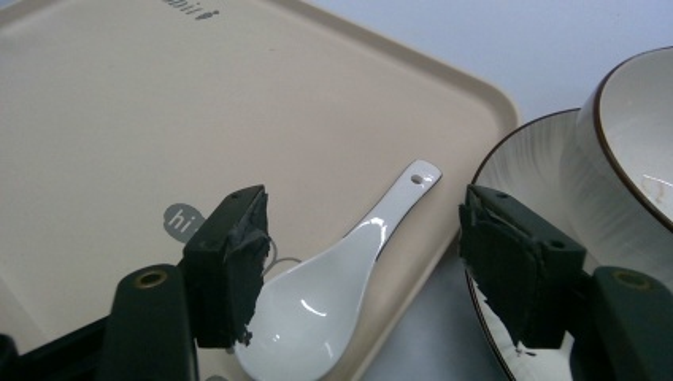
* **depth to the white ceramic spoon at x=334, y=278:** 6.1 in
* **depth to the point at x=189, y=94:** 9.2 in
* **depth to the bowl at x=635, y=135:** 6.2 in
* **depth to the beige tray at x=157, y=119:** 8.8 in
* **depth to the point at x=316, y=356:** 5.3 in
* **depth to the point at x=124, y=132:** 8.6 in
